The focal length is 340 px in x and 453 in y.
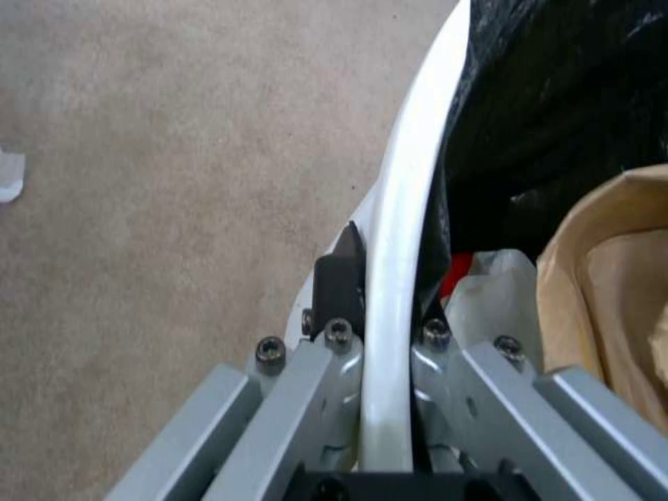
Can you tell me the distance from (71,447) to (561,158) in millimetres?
494

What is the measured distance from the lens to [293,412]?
0.241 ft

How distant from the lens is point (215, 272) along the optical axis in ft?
1.701

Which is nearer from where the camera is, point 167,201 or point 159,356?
point 159,356

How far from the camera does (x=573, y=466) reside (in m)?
0.061

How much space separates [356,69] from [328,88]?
134mm

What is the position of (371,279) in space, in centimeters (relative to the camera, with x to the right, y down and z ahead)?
(1.1, 0.7, 10.2)

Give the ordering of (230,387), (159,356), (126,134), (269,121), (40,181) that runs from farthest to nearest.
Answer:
(269,121) → (126,134) → (40,181) → (159,356) → (230,387)

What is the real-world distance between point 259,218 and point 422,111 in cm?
51.0

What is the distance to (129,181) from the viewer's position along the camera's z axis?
54.7cm

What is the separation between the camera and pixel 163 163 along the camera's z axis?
1.926 ft

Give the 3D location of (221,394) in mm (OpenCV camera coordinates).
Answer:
(-26, 25, 79)

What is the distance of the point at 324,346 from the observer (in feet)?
0.328

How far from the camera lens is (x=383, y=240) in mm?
102

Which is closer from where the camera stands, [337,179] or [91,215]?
[91,215]

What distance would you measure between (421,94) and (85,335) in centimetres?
48.2

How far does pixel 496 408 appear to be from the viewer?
7.6cm

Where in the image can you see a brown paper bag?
[613, 277]
